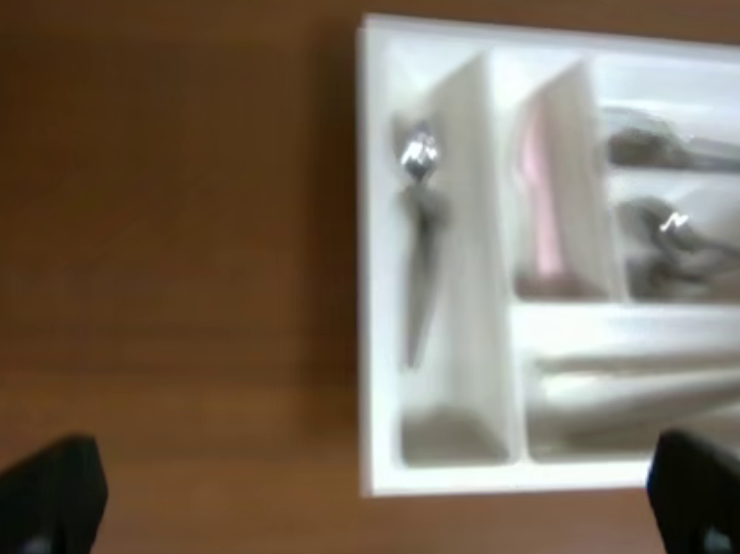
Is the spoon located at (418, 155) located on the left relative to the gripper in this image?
no

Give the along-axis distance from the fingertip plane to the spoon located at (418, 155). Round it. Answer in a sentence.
Along the tool axis, the spoon located at (418, 155) sits beyond the tool tip by 0.37 meters.

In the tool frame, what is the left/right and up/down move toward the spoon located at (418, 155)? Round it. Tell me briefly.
It's 0.03 meters right and 0.06 meters down.

